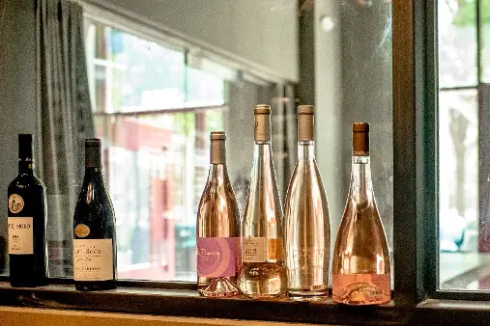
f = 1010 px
(1) So is the tall slender bottle at (306, 219) further from the camera than 4 m, would you say? Answer in JSON.
Solution: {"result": false}
(2) Point (425, 25) or point (25, 212), which one's closer? Answer in JSON.
Solution: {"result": "point (425, 25)"}
(3) So how far away from us is point (229, 254) in this picture? Give it in metres. Answer in JSON.
Solution: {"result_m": 1.69}
